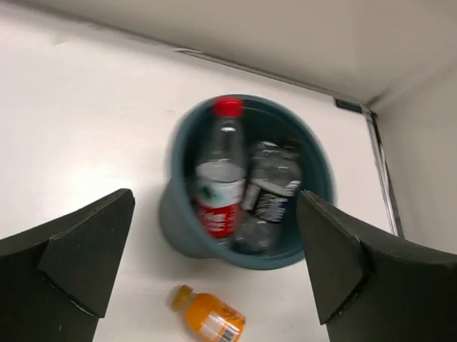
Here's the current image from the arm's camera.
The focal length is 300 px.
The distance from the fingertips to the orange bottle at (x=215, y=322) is 380 mm.
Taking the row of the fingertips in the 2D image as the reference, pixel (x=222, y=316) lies below it.
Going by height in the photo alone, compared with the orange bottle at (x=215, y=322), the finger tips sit higher.
